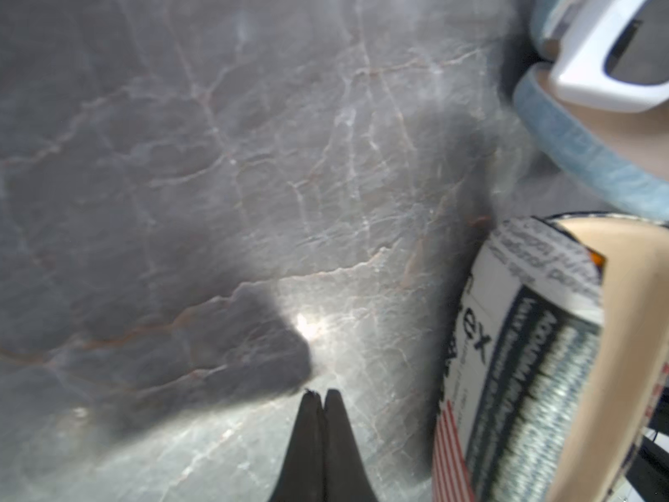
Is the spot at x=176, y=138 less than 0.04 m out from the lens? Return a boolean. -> False
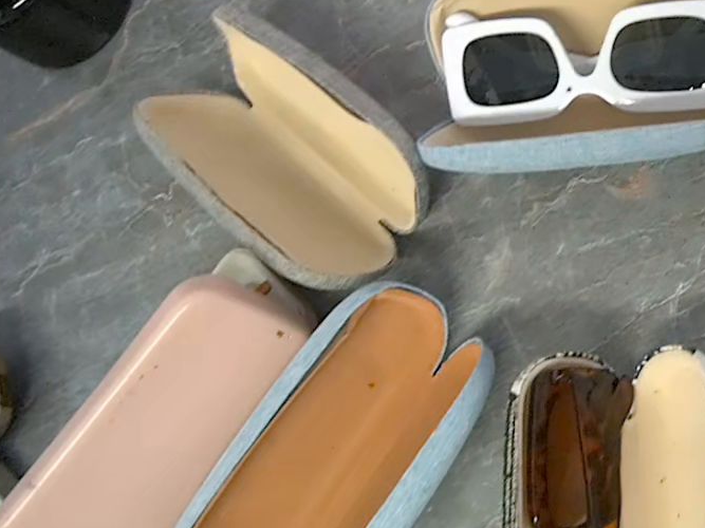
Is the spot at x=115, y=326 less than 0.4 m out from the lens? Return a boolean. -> False
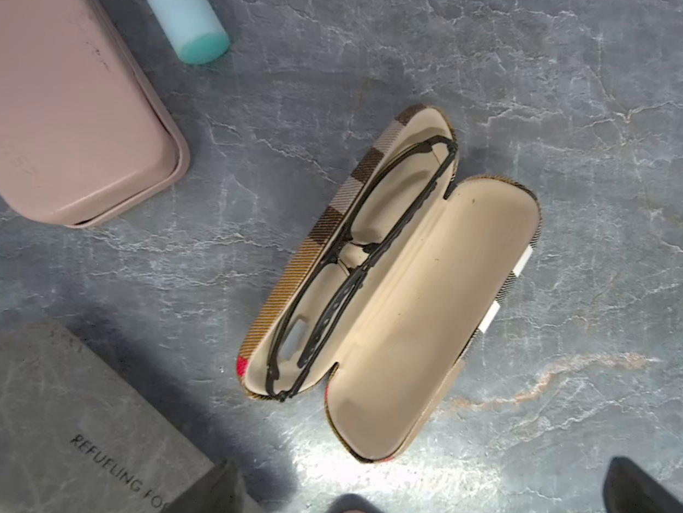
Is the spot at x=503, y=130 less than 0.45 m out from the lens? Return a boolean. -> True
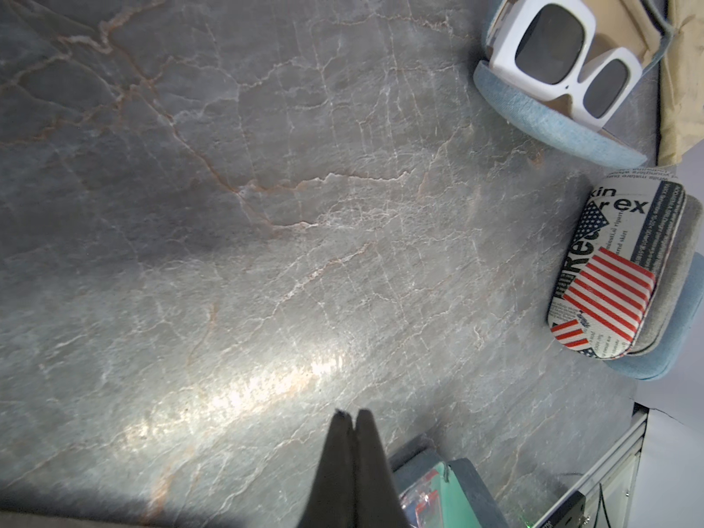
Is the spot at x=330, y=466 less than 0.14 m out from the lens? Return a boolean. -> True
